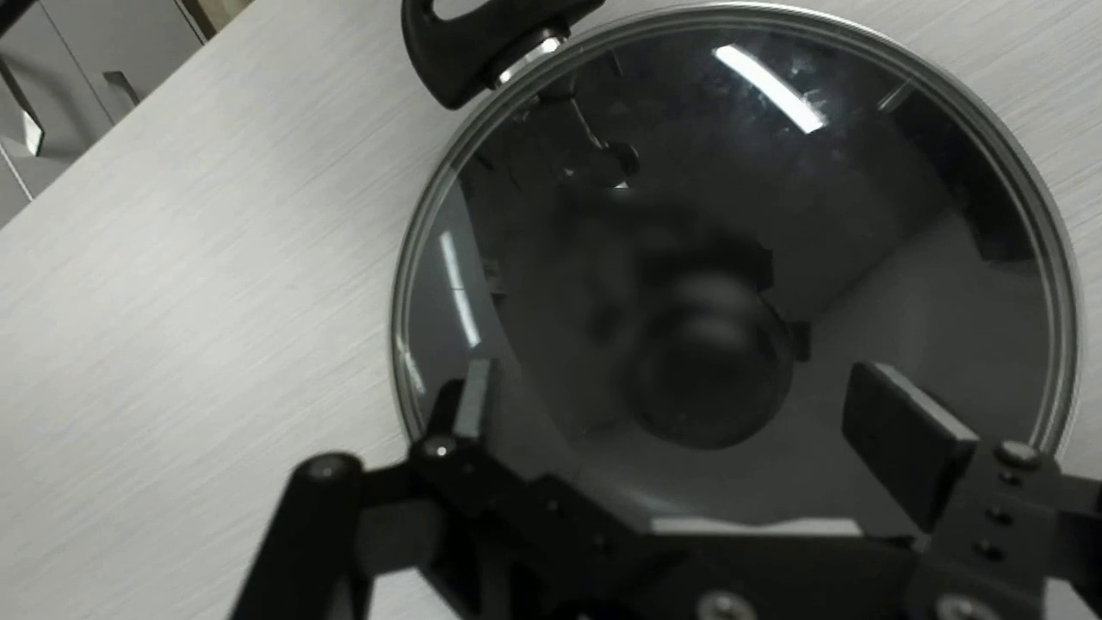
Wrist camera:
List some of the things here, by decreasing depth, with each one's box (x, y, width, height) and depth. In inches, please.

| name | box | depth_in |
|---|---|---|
| gray cabinet | [42, 0, 160, 122] | 38.1 |
| gray cabinet | [0, 5, 112, 190] | 35.3 |

